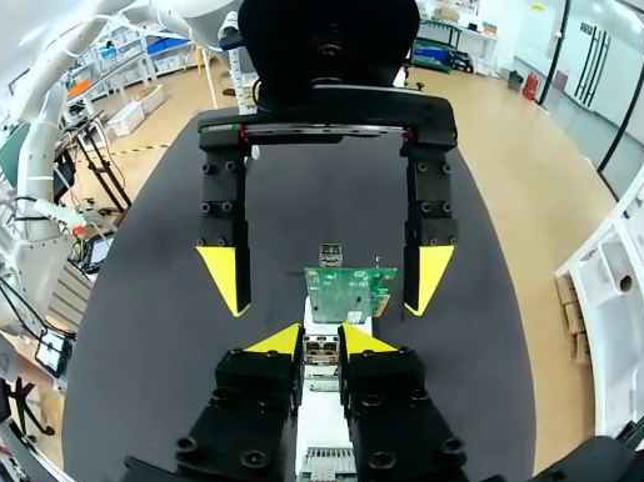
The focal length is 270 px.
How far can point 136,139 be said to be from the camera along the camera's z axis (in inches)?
83.35

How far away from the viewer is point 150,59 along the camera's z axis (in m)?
3.136

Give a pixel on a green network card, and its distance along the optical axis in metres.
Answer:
[350, 291], 0.211 metres

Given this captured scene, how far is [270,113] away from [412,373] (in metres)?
0.128

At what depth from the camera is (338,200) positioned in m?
0.420

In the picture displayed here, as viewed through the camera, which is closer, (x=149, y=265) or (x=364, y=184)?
(x=149, y=265)

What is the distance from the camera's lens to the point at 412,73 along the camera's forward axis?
272.5cm

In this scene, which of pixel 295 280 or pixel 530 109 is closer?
pixel 295 280

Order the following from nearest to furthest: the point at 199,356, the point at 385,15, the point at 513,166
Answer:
the point at 385,15 < the point at 199,356 < the point at 513,166

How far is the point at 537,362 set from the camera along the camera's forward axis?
32.50 inches

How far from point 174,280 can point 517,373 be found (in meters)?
0.488

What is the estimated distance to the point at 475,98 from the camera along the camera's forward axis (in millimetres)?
2371

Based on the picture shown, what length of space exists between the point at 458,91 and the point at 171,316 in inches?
131.02

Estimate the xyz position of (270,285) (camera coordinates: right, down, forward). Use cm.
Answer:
(-6.7, 5.8, 33.7)

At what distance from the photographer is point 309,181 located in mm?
449

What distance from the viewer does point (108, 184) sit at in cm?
160.6

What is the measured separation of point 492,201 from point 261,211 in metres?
1.552

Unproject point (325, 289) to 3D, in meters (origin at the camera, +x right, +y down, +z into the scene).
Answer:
(0.003, 0.038, 0.208)
